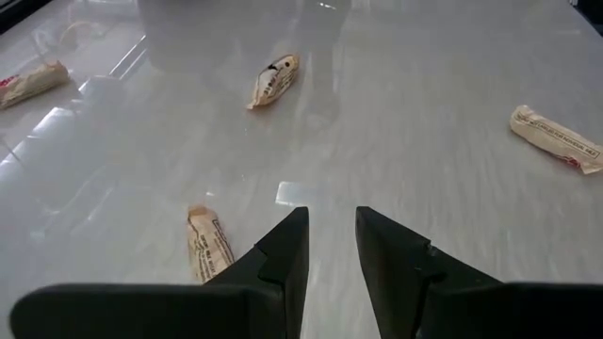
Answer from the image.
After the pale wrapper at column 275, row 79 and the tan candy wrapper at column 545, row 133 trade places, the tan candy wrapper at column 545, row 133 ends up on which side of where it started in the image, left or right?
left
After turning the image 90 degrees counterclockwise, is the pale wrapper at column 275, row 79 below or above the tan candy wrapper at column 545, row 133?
below
